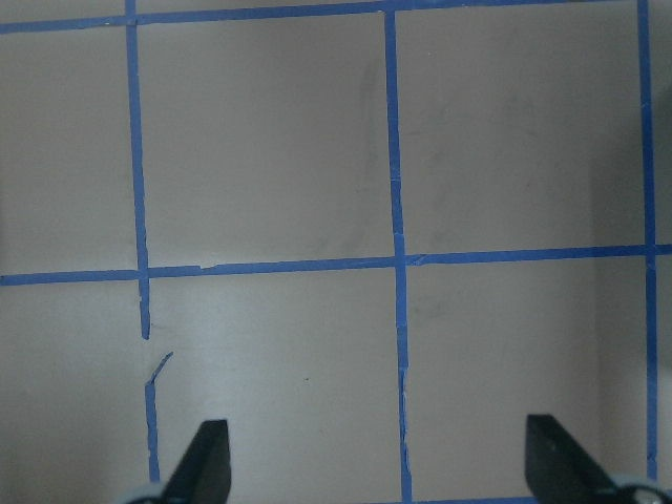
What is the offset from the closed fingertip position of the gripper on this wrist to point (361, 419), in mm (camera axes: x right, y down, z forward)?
(8, 107, 314)

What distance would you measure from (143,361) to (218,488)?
37.8cm

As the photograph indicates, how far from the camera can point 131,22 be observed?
0.458m

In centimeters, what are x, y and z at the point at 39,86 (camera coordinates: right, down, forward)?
(-28.9, -15.5, 46.1)

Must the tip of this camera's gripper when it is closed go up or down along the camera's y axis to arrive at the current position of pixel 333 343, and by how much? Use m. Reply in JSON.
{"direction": "down", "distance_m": 0.032}

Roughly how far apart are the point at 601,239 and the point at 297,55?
0.339 meters

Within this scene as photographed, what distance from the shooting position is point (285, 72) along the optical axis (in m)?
0.460

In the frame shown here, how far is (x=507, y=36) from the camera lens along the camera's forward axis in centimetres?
45.7

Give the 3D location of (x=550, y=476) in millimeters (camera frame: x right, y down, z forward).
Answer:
(55, 60, 128)

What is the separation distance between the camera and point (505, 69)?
1.504 feet

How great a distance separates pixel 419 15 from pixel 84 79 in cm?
32.3

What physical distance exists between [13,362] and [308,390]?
11.42 inches

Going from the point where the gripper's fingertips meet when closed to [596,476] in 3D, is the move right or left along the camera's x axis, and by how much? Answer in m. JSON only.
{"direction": "right", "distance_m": 0.048}

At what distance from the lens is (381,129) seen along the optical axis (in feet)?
1.515

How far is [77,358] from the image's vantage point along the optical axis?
1.548 feet

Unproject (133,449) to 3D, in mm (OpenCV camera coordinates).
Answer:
(-205, 198, 476)

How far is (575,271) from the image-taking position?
466mm

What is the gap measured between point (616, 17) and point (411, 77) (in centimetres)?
20.2

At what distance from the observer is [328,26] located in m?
0.458

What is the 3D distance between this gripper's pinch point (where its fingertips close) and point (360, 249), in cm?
31.3

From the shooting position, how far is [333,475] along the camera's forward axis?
0.477 metres

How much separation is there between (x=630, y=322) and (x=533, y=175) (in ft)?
0.561
